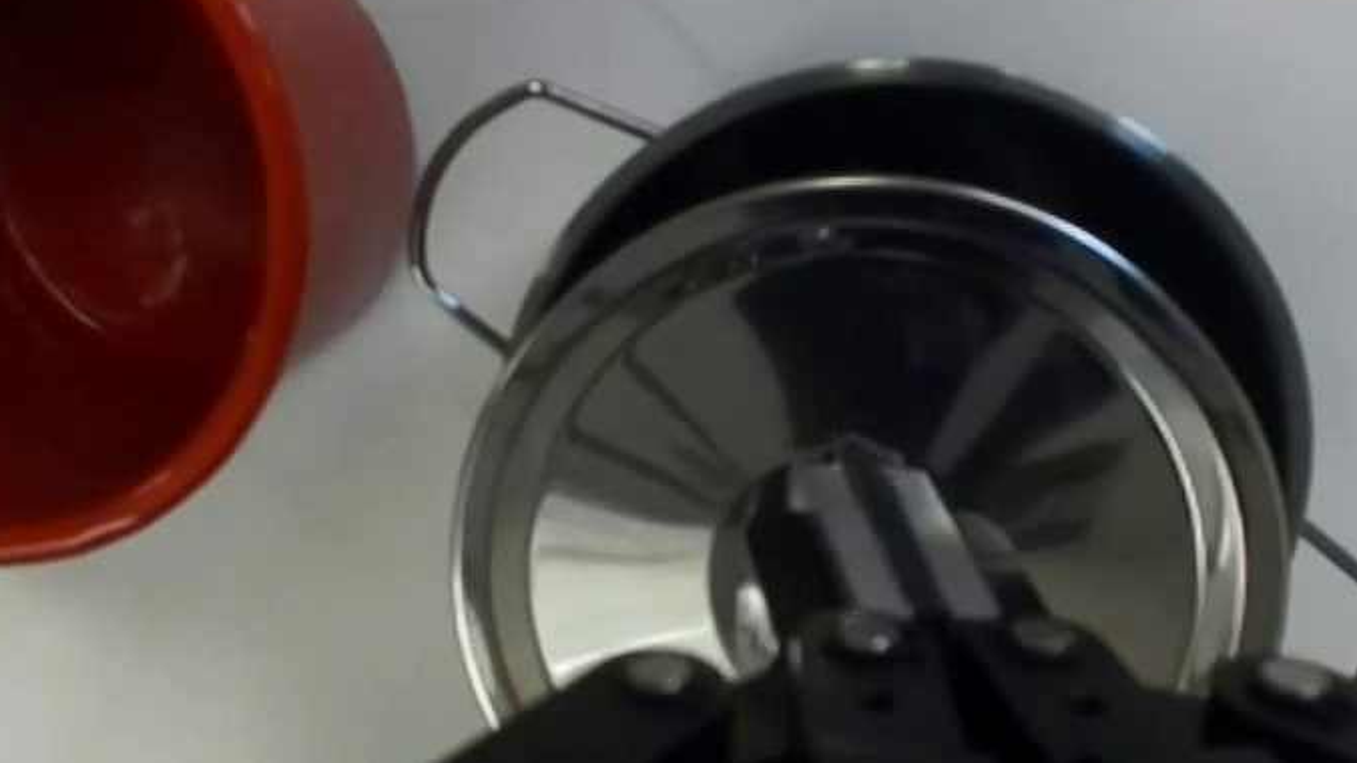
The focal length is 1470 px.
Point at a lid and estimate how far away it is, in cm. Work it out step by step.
Pixel: (870, 308)
Endpoints: (467, 459), (1255, 418)
Span in pixels = √((1255 - 467)² + (459 - 418)²) = 789 px
Actual span ≈ 9.4 cm
Depth = focal length × actual span / span in pixels = 1470 × 9.4 / 789 = 17.5 cm
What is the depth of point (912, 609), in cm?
13.8
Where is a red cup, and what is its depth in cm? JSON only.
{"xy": [3, 111], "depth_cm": 25.5}
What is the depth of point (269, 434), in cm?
26.5
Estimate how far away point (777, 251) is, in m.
0.173
